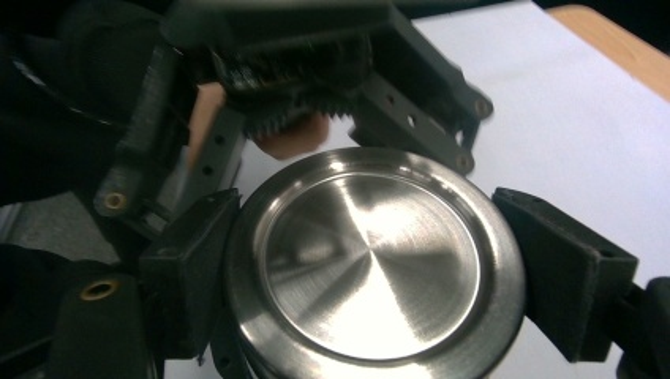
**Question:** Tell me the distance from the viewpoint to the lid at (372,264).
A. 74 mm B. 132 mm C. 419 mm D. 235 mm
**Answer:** A

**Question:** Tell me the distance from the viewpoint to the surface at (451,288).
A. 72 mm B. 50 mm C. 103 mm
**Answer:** A

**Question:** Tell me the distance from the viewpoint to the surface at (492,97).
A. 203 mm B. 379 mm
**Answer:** B

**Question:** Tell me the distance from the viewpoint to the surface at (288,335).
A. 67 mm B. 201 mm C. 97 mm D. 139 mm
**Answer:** A

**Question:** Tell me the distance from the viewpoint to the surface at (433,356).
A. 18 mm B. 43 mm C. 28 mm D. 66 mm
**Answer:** D

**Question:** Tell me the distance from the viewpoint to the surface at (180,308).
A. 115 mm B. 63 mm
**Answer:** B

